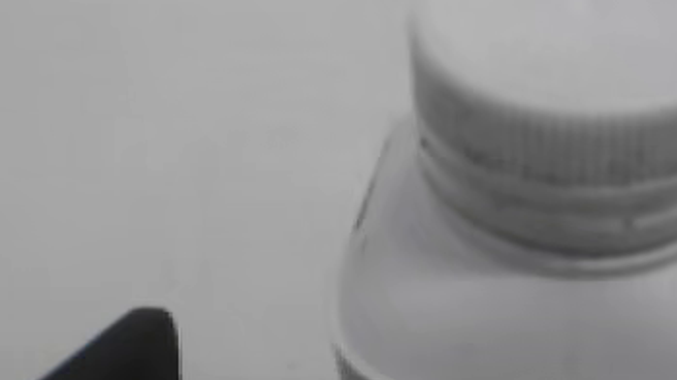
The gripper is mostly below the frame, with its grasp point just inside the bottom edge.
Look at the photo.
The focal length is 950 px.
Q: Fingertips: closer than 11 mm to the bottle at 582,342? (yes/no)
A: no
